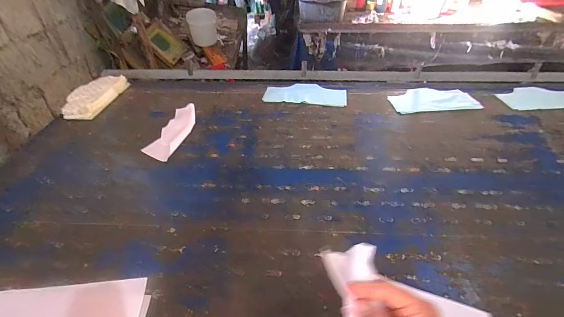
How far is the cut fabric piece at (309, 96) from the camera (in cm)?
122.7
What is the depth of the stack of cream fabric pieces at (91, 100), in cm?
120.4
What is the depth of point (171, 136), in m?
1.02
